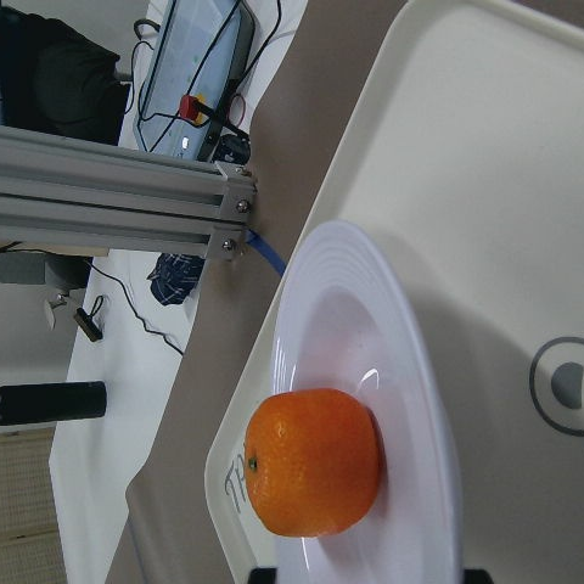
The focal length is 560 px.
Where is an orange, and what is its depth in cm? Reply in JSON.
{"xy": [313, 461], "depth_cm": 20.8}
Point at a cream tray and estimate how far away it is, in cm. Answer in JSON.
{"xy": [539, 181], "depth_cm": 22.0}
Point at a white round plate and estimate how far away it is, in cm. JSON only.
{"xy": [344, 316], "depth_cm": 24.7}
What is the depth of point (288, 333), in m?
0.292
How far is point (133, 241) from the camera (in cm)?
37.8
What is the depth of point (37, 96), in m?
1.222
